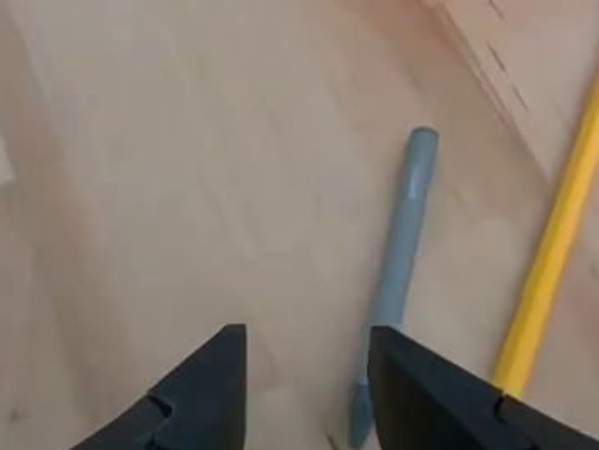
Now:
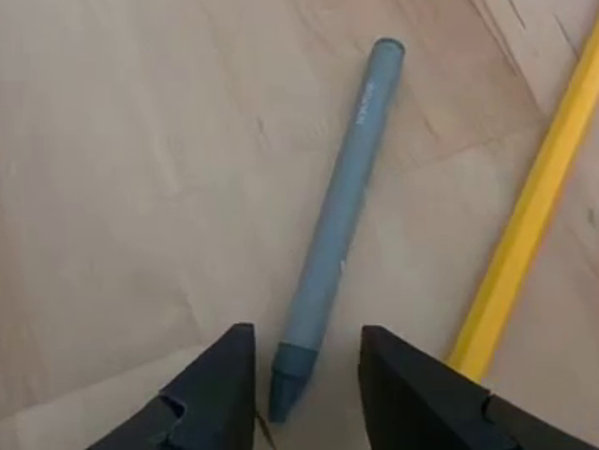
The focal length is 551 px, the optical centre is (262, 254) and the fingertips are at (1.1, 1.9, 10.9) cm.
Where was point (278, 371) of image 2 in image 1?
[351, 408]
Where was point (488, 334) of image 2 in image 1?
[522, 366]
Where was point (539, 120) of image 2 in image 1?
[547, 189]
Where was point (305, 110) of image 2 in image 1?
[354, 187]
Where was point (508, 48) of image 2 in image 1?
[518, 131]
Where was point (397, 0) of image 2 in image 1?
[425, 95]
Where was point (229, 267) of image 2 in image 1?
[301, 320]
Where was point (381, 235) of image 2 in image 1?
[428, 289]
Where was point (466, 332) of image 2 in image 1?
[503, 367]
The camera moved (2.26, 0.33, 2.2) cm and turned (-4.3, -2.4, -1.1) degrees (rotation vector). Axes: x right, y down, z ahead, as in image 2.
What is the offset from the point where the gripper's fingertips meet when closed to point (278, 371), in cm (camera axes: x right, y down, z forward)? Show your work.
Same point in image 1: (351, 408)
Lens distortion: small
Corrected for the turn = (351, 408) rotated by (4.3, 2.4, 1.1) degrees = (370, 367)
Parallax in x = 370 − 278 = 92 px
Pixels from centre = 370 − 262 = 108 px
Depth = (focal length × move right − pixels from centre × move ahead) / parallax = (551 × 2.26 − 108 × 2.2) / 92 = (1245.26 − 237.6) / 92 = 1007.66 / 92 = 11.0 cm
Right of the camera = (x − centre x) × depth / focal length = (278 − 262) × 11.0 / 551 = 0.3 cm
Down from the camera = (y − centre y) × depth / focal length = (371 − 254) × 11.0 / 551 = 2.3 cm
Offset = (right, down, depth) − fingertips = (0.3, 2.3, 11.0) − (1.1, 1.9, 10.9) = (-0.8, 0.4, 0.1) cm
If I closed now, would that point be between the fingertips? yes
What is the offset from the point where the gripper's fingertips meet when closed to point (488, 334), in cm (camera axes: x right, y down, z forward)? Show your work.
Same point in image 1: (522, 366)
Lens distortion: small
Corrected for the turn = (522, 366) rotated by (4.3, 2.4, 1.1) degrees = (545, 331)
Parallax in x = 545 − 488 = 57 px
Pixels from centre = 545 − 262 = 283 px
Depth = (focal length × move right − pixels from centre × move ahead) / parallax = (551 × 2.26 − 283 × 2.2) / 57 = (1245.26 − 622.6) / 57 = 622.66 / 57 = 10.9 cm
Right of the camera = (x − centre x) × depth / focal length = (488 − 262) × 10.9 / 551 = 4.5 cm
Down from the camera = (y − centre y) × depth / focal length = (334 − 254) × 10.9 / 551 = 1.6 cm
Offset = (right, down, depth) − fingertips = (4.5, 1.6, 10.9) − (1.1, 1.9, 10.9) = (3.4, -0.3, 0.0) cm
If I closed now, would that point be between the fingertips? maybe
